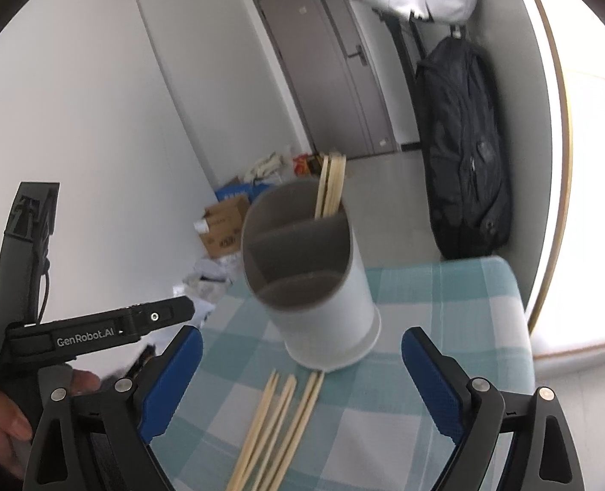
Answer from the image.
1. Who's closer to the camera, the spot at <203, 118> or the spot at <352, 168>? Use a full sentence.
Between the spot at <203, 118> and the spot at <352, 168>, the lens is nearest to the spot at <203, 118>.
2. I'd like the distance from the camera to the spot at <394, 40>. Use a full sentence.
Looking through the camera, the spot at <394, 40> is about 0.681 meters away.
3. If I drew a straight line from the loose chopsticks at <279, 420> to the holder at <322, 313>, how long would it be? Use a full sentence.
Measured in 3D, the distance from the loose chopsticks at <279, 420> to the holder at <322, 313> is 0.125 meters.
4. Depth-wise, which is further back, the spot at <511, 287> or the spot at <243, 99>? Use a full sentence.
Out of the spot at <511, 287> and the spot at <243, 99>, the one further from the camera is the spot at <243, 99>.
